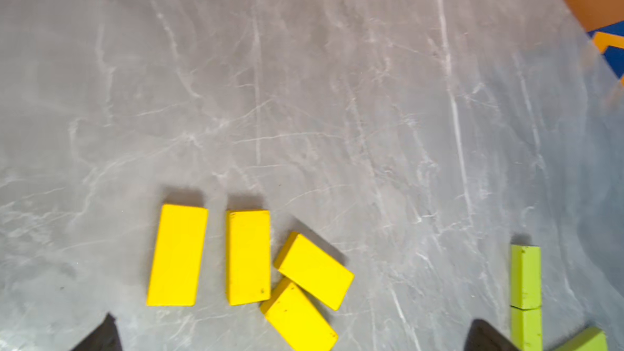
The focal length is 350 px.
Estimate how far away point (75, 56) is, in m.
0.228
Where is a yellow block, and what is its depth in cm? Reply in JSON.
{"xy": [182, 221], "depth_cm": 23.4}
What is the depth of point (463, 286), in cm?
35.3
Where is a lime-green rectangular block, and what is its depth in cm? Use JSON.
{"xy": [526, 256], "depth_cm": 37.5}
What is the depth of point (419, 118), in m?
0.345
